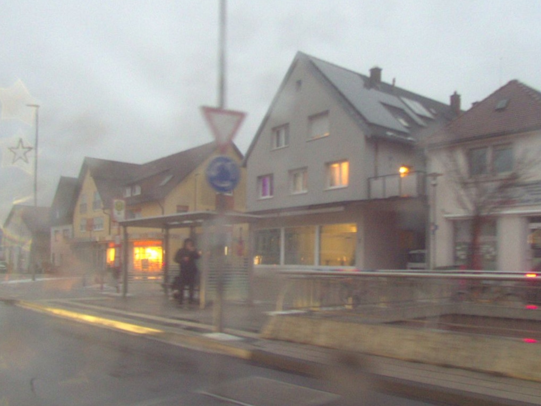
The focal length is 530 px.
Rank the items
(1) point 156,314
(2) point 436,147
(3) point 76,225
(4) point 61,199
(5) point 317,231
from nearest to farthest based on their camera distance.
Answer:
1. (1) point 156,314
2. (2) point 436,147
3. (5) point 317,231
4. (3) point 76,225
5. (4) point 61,199

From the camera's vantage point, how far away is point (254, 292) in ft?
45.0

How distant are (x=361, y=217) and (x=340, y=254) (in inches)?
88.8

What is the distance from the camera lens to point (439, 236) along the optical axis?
23.5 metres

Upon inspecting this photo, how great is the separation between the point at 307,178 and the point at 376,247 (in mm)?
5556

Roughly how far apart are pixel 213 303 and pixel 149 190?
3742cm

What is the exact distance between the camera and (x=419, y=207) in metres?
24.3

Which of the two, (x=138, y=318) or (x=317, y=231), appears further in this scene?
(x=317, y=231)

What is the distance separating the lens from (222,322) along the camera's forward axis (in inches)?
391

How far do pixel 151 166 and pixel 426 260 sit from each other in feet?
138

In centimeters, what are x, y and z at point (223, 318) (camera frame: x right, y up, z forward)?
(-98, -234, 1088)

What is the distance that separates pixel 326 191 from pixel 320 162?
5.40 ft

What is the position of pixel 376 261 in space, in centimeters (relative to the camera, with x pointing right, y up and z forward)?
(527, -282, 2640)

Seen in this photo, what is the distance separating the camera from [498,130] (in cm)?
2193

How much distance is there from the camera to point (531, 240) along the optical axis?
20989mm

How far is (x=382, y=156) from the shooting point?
27.1 meters

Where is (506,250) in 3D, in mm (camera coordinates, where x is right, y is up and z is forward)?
(9466, -1846, 21392)

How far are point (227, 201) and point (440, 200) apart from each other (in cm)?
2753

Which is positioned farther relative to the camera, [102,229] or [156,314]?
[102,229]

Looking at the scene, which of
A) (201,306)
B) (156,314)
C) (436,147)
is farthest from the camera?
(436,147)

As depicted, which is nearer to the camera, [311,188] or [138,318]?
[138,318]

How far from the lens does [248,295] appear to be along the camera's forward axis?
1356 cm

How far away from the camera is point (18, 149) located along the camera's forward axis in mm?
25636
